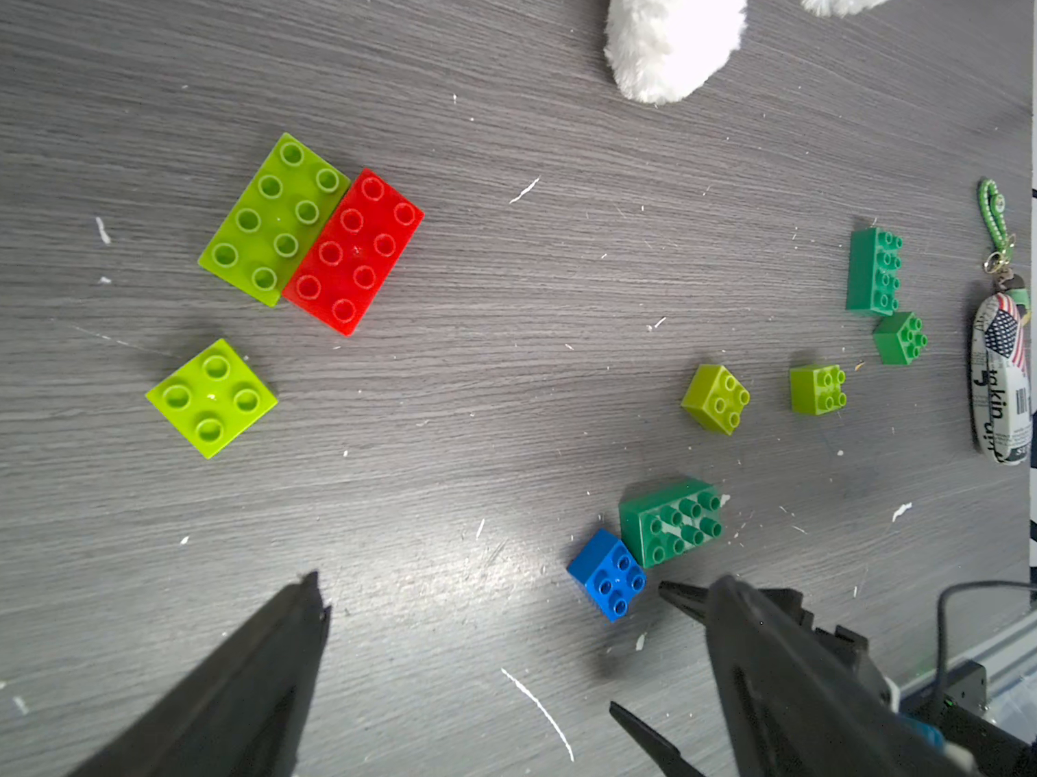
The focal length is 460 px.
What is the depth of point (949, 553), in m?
0.47
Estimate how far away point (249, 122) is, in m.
0.20
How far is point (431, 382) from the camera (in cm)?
23.2
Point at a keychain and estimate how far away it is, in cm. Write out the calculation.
Location: (999, 381)
Endpoints: (998, 189), (1001, 463)
Size in pixels = √((1001 - 998)² + (463 - 189)²) = 274 px
Physical size ≈ 27.7 cm
Depth = focal length · physical size / size in pixels = 460 · 27.7 / 274 = 46.5 cm
